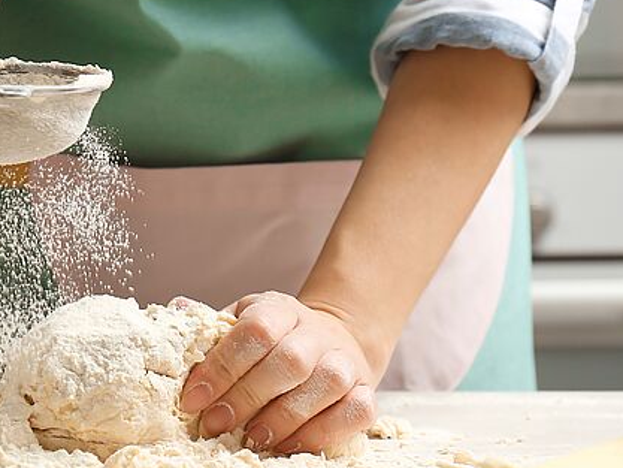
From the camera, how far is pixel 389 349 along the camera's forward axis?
1018 millimetres

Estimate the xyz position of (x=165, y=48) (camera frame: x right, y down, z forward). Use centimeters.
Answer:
(-11, -14, 112)

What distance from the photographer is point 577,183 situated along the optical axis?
1969mm

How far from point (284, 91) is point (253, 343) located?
31cm

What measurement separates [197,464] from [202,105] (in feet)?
1.22

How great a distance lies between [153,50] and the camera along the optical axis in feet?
3.69

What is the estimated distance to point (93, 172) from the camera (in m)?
1.11

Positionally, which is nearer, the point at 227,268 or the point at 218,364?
the point at 218,364

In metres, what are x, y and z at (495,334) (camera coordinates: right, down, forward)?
(0.15, 0.08, 1.24)

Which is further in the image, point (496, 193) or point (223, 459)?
point (496, 193)

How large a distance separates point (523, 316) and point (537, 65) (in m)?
0.29

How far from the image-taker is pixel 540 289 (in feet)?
6.34

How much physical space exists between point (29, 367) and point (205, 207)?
0.29m

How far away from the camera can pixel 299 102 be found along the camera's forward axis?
1.15 meters

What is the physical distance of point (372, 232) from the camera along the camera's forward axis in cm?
103

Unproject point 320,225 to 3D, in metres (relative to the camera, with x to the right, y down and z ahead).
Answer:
(0.01, -0.01, 1.15)

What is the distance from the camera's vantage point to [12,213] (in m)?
1.13

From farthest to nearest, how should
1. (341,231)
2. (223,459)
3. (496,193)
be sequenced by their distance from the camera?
1. (496,193)
2. (341,231)
3. (223,459)

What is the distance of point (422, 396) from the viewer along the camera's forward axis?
109 centimetres

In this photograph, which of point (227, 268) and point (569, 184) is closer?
point (227, 268)

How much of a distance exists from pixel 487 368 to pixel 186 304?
1.19ft

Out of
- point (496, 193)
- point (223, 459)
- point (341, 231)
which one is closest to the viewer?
point (223, 459)

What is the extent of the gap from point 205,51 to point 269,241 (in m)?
0.15
